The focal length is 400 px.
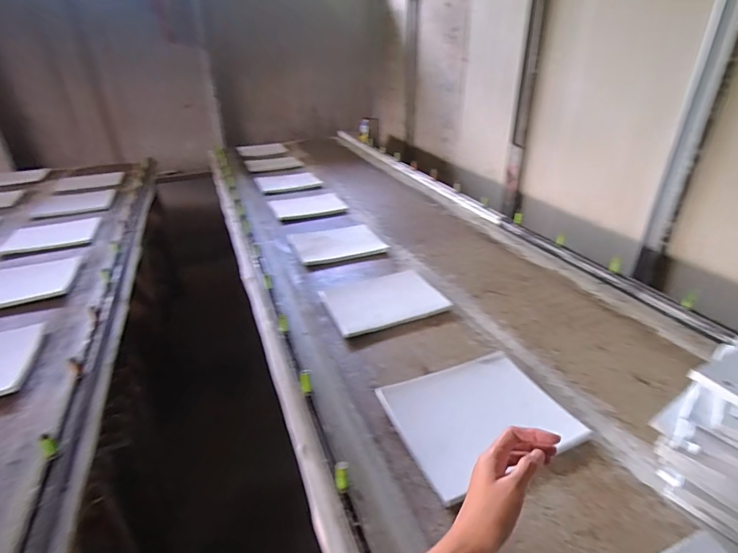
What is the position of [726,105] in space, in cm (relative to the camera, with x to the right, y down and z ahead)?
(95.4, -45.6, 108.1)

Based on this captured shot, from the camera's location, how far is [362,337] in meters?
0.880

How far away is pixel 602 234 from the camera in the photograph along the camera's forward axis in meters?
1.476

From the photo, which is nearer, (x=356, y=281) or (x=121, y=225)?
(x=356, y=281)

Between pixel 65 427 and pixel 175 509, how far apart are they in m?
0.714

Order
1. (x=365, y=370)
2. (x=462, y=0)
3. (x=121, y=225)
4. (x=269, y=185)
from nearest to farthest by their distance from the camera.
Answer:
1. (x=365, y=370)
2. (x=121, y=225)
3. (x=269, y=185)
4. (x=462, y=0)

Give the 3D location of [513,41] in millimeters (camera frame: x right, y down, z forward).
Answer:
(675, -1100, 1895)

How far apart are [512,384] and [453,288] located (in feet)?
1.180

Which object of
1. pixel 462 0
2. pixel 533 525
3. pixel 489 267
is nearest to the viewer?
pixel 533 525

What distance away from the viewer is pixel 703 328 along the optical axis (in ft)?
2.932

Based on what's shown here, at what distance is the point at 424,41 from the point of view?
2391 mm

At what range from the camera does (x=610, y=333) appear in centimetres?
88.2

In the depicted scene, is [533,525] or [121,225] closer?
[533,525]

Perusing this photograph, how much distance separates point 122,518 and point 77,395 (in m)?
0.611

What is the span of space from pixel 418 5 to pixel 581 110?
56.97 inches

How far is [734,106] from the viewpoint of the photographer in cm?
107.1

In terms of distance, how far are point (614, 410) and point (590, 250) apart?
3.211ft

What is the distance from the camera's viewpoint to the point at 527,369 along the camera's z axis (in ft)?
2.598

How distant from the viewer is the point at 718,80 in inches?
42.17

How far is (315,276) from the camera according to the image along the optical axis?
113.0cm

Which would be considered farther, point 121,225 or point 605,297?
point 121,225

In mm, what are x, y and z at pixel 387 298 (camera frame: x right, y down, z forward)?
(44, 54, 983)

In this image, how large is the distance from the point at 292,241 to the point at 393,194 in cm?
64.5
